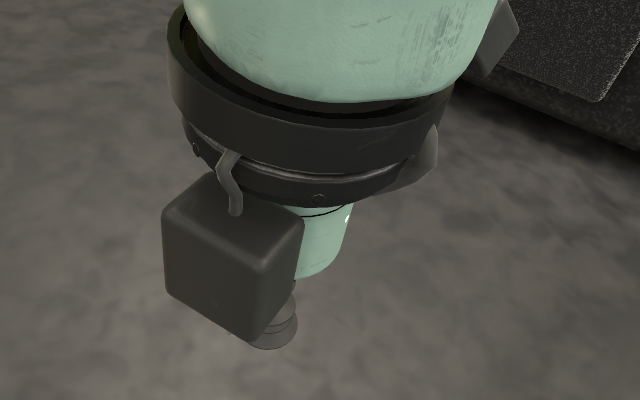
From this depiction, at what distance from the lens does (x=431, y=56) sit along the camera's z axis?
9.5 cm

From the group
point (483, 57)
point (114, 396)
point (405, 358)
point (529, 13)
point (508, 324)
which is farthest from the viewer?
point (529, 13)

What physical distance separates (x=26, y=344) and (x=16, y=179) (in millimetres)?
167

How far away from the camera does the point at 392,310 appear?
0.421 m

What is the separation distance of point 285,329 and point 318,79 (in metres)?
0.138

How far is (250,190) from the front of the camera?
126mm

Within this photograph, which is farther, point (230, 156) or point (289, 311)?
point (289, 311)

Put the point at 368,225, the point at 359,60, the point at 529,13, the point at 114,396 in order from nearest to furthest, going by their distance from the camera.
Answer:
the point at 359,60 < the point at 114,396 < the point at 368,225 < the point at 529,13

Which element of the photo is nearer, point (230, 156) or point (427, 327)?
point (230, 156)

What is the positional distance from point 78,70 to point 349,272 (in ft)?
1.255

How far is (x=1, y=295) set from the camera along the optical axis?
376mm

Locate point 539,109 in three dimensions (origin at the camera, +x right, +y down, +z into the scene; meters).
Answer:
(0.275, -0.113, 0.659)

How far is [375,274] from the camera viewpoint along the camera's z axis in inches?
17.49

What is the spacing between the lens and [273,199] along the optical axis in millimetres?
126

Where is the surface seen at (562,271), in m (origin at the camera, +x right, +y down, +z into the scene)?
(0.222, 0.065, 0.482)

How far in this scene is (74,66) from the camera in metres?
0.586

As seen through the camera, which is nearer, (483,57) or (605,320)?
(483,57)

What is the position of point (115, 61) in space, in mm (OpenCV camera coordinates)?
(-235, -159, 605)

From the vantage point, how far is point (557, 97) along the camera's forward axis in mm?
621

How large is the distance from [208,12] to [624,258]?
1.723 feet

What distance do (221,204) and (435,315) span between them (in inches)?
12.89

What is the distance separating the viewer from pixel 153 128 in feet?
1.746

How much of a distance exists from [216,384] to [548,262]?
31.8cm
